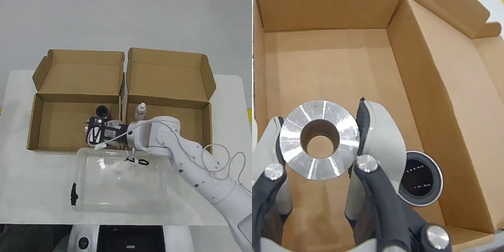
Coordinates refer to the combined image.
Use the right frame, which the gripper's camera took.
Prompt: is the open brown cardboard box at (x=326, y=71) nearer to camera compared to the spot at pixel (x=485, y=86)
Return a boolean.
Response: true

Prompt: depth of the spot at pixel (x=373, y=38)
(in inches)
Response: about 13.4 in

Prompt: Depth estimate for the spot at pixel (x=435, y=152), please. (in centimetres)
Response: about 28.1 cm

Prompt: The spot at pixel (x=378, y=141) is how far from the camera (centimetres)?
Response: about 10.4 cm

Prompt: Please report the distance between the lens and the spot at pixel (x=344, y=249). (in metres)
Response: about 0.226 m

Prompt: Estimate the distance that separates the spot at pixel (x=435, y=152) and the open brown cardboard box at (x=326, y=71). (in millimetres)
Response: about 184 mm

